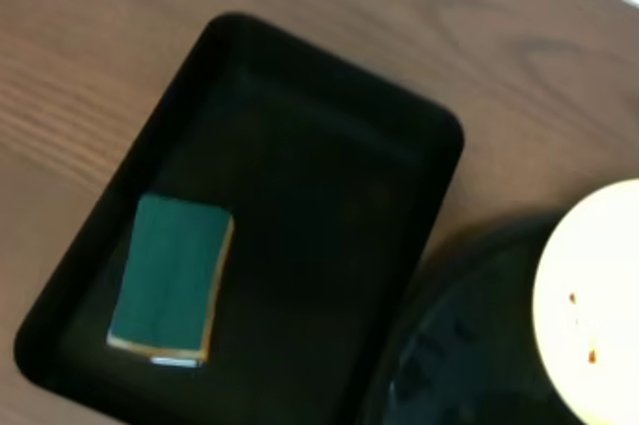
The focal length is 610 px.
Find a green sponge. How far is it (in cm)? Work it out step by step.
Position in the image: (169, 279)
Endpoints: (153, 362), (186, 201)
Size in the image = √((186 - 153)² + (362 - 201)²) = 164 px
True size ≈ 9.7 cm
Distance from the camera = focal length · true size / size in the image = 610 · 9.7 / 164 = 36.1 cm
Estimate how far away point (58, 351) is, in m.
0.352
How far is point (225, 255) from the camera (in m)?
0.388
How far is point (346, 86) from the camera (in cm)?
40.8
